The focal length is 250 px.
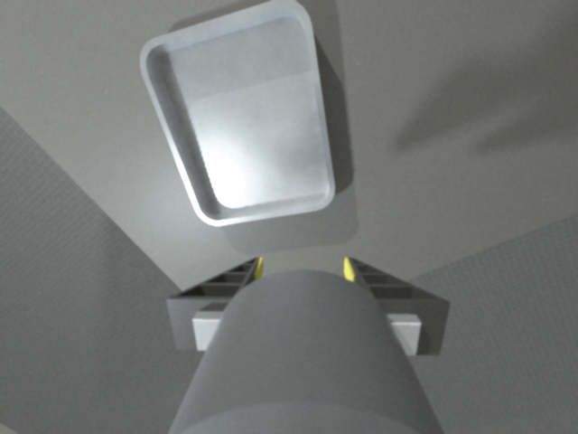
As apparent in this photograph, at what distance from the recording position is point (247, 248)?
0.31 metres

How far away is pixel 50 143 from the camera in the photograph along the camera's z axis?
0.27m

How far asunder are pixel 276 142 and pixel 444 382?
221.7 centimetres

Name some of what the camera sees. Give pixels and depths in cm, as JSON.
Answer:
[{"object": "tray", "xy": [244, 112], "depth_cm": 23.7}]

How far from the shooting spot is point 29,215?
1.48 metres

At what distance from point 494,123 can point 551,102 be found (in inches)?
1.71

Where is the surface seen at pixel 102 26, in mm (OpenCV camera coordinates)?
(-168, -171, 221)

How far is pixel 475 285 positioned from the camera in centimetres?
136.4

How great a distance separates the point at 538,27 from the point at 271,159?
23.9 centimetres

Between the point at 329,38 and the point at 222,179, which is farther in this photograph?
the point at 222,179

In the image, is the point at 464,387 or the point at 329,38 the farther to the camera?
the point at 464,387

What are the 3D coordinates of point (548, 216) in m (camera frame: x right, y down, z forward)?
(0.266, 0.000, 0.252)

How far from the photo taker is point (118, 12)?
21.6cm

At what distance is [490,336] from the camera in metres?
1.51

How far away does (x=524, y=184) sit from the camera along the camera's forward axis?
0.24m

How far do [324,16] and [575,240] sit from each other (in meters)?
1.72

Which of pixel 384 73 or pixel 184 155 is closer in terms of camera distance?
pixel 384 73

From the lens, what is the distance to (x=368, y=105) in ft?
0.74
